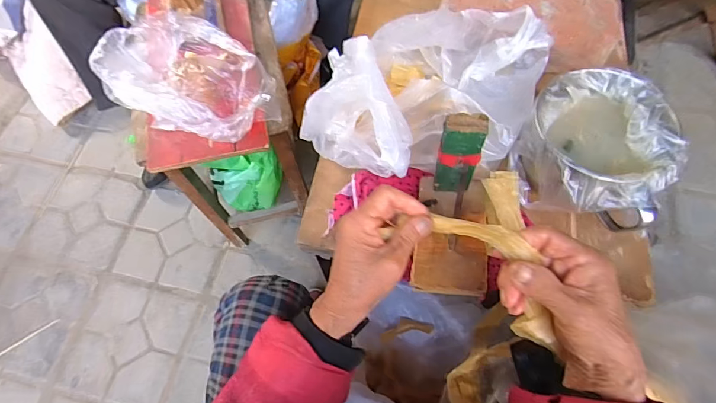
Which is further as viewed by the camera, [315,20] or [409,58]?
[315,20]

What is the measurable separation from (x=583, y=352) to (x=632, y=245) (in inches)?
8.24

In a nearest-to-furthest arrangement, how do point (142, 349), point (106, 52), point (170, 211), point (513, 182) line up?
point (513, 182) → point (106, 52) → point (142, 349) → point (170, 211)

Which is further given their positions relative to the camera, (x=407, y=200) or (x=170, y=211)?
(x=170, y=211)

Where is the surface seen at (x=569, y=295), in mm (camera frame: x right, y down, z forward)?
(149, 66, 279)

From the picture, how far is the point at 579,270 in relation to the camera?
286 millimetres

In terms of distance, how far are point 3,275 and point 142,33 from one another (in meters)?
0.785

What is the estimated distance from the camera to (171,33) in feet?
1.915

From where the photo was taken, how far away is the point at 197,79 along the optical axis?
0.520 m

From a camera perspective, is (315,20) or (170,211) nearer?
(315,20)

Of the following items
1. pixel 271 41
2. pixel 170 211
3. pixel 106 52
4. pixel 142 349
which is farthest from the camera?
pixel 170 211

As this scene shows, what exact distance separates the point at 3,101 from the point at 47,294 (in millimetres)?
613

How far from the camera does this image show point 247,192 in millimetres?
818

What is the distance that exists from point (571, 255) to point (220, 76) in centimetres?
46.6

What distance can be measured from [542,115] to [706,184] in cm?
81.0

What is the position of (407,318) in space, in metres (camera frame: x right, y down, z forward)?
(0.071, 0.169, 0.570)

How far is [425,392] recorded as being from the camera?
2.036ft

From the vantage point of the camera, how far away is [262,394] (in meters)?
0.331

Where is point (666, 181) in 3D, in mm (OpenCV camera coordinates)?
(300, -19, 386)

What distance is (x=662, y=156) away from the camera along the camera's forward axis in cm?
38.6

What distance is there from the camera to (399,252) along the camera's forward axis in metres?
0.339

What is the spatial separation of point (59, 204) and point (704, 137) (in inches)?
61.70

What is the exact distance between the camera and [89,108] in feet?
3.725
